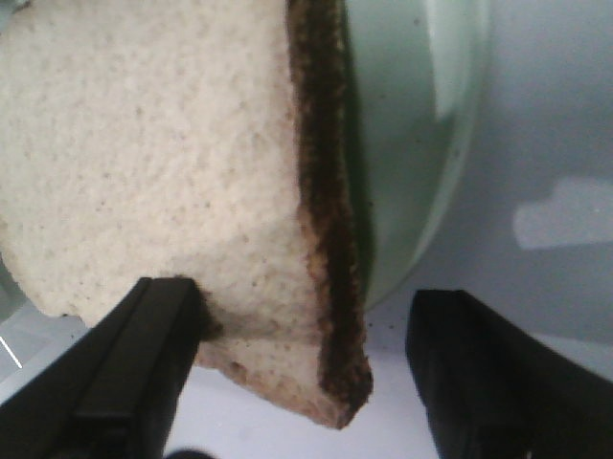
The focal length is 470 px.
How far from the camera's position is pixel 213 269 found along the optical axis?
0.368 ft

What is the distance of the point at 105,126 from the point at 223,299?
0.05 m

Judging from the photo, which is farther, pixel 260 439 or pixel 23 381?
pixel 23 381

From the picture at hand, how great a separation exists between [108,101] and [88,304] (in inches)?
2.73

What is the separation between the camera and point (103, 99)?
0.12 metres

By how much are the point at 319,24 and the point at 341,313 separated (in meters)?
0.06

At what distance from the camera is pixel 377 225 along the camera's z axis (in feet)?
0.40

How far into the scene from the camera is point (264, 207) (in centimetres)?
10.2

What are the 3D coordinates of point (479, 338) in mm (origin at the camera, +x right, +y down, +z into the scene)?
(33, 25, 91)

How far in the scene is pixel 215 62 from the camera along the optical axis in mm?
99

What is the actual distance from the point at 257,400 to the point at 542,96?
0.578 ft

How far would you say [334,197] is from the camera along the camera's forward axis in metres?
0.10

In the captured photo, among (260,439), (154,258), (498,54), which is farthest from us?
(260,439)

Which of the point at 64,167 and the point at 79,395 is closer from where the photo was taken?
the point at 79,395

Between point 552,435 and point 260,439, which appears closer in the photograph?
point 552,435

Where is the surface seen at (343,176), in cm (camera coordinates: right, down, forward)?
(0.8, -0.7, 10.1)

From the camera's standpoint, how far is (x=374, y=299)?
0.455 feet

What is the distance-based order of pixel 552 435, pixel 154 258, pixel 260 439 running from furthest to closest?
pixel 260 439, pixel 154 258, pixel 552 435

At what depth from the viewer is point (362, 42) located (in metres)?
0.10

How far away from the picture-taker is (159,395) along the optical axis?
0.271ft

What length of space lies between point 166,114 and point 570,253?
0.10 metres

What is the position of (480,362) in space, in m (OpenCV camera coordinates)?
(0.031, 0.028, 0.085)

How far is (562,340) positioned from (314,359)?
0.06 metres
